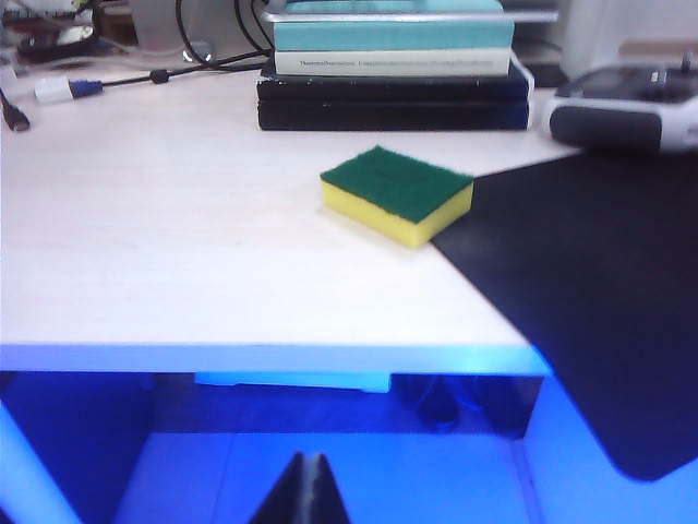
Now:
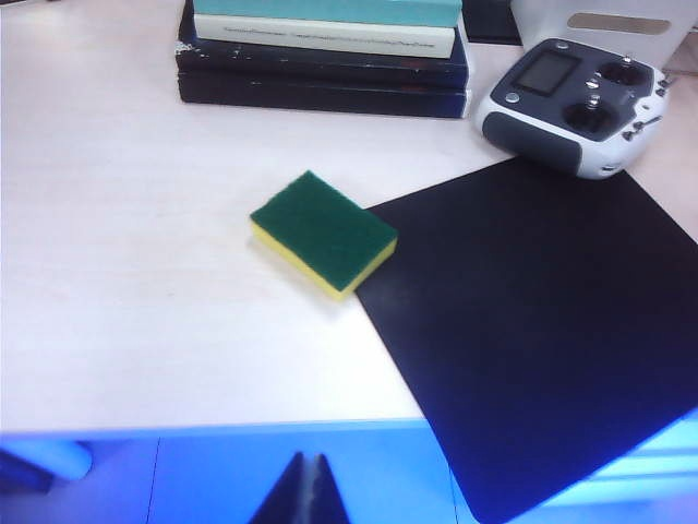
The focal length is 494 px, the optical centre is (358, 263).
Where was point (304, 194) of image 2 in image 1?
[374, 159]
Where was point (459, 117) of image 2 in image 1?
[525, 127]
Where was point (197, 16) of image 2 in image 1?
[277, 53]
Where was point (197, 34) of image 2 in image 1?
[277, 70]
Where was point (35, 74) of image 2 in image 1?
[137, 120]
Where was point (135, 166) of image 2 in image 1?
[215, 166]
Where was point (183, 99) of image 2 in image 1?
[262, 127]
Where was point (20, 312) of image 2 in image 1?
[88, 258]
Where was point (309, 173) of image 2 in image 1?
[378, 147]
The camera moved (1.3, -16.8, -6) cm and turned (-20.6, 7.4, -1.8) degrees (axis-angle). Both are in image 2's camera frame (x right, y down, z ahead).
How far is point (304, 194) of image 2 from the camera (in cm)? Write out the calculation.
In image 1: (374, 159)
Lens distortion: small
Without the rotation = (374, 159) rotated by (20.6, -7.4, 1.8) degrees = (314, -53)
Disparity in y = -53 - 194 = -247 px
Pixels from centre = -53 - 263 = -316 px
Depth = (focal length * move down - pixels from centre * move ahead) / disparity = (494 * (-16.8) - (-316) * (-6)) / (-247) = (-8299.2 - 1896) / (-247) = -10195.2 / (-247) = 41.3 cm
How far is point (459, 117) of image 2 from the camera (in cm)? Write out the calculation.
In image 1: (525, 127)
Lens distortion: small
Without the rotation = (525, 127) rotated by (20.6, -7.4, 1.8) degrees = (487, -80)
Disparity in y = -80 - 117 = -197 px
Pixels from centre = -80 - 263 = -343 px
Depth = (focal length * move down - pixels from centre * move ahead) / disparity = (494 * (-16.8) - (-343) * (-6)) / (-197) = (-8299.2 - 2058) / (-197) = -10357.2 / (-197) = 52.6 cm
